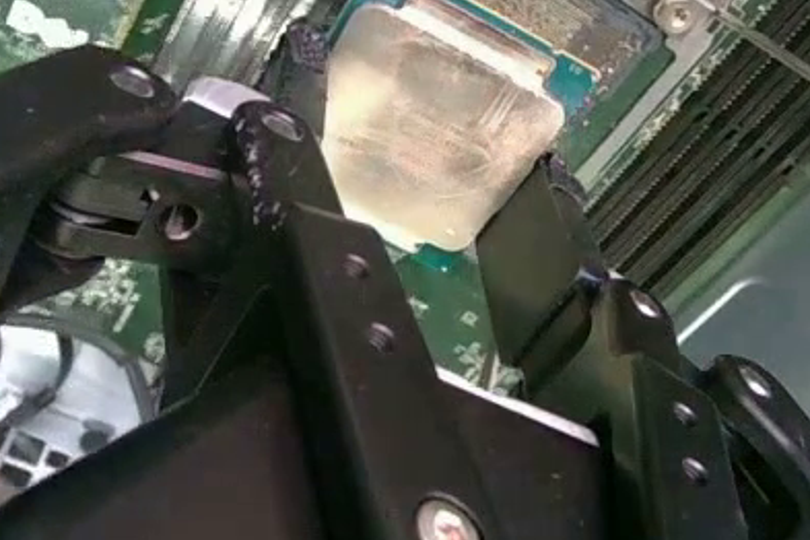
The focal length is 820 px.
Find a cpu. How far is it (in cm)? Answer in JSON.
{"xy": [435, 116], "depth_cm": 14.3}
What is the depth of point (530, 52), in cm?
14.2
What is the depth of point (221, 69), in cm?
20.4
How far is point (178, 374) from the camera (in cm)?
10.0
